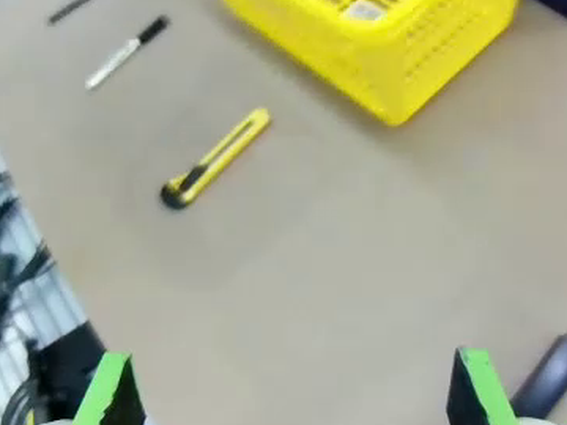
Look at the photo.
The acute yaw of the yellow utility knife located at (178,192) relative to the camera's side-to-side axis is 39 degrees.
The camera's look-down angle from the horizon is 60 degrees.
